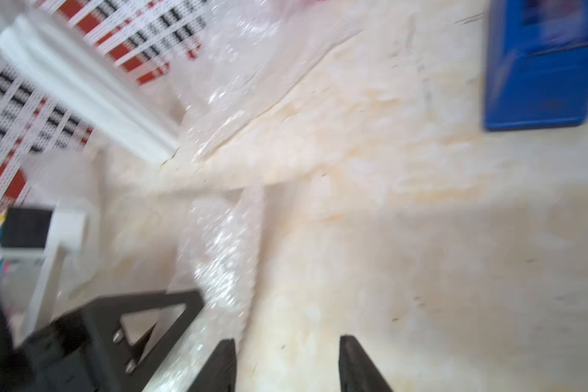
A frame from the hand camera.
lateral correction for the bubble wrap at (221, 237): left
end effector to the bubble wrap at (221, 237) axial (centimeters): 13.7
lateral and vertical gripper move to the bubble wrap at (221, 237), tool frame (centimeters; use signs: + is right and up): (-5.8, -3.4)
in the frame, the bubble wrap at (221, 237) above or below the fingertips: above
